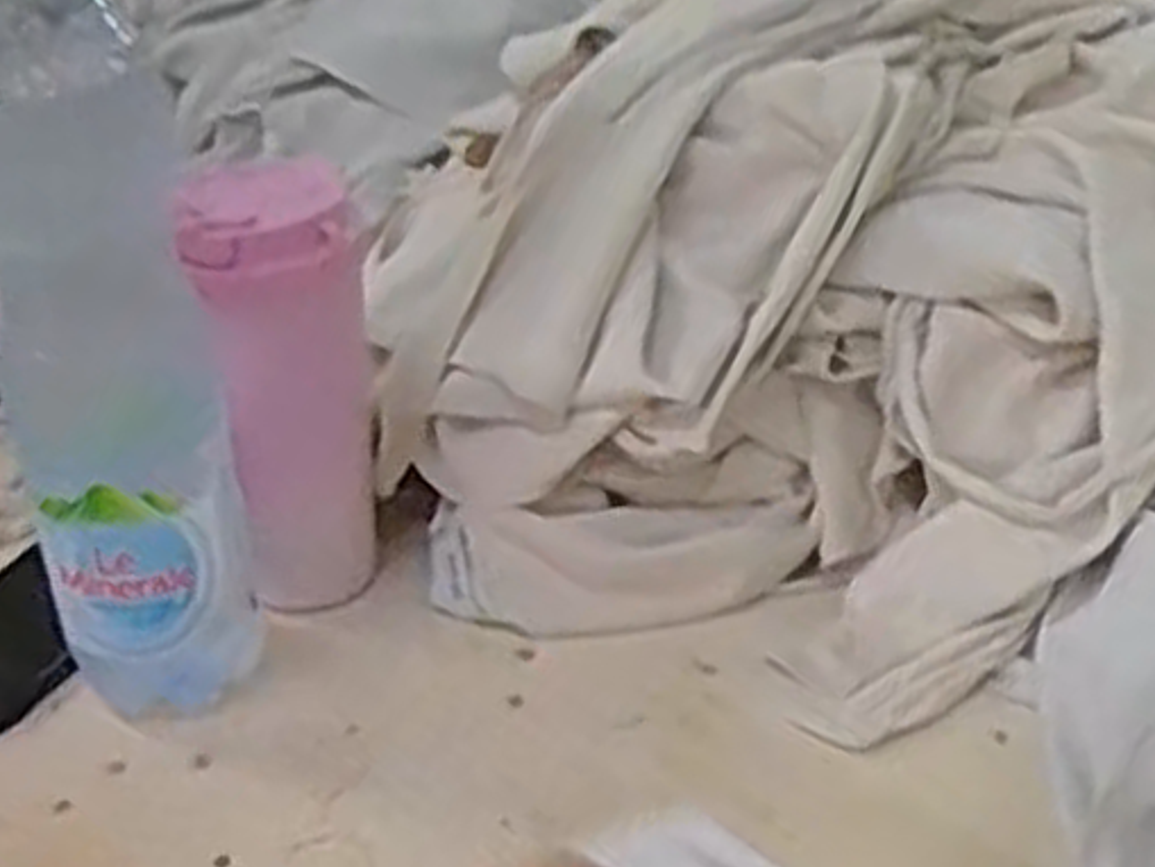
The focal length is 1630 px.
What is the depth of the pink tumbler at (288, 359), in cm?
70.0
